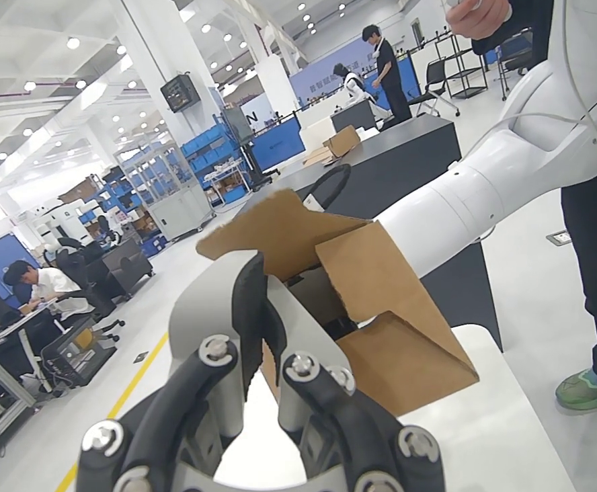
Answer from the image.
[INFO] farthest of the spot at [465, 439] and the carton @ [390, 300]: spot at [465, 439]
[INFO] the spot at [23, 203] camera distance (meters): 5.429
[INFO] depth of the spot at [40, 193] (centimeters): 566.5
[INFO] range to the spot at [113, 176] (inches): 235.8
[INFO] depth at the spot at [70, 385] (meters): 2.412
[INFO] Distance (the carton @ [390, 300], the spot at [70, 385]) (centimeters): 323.7
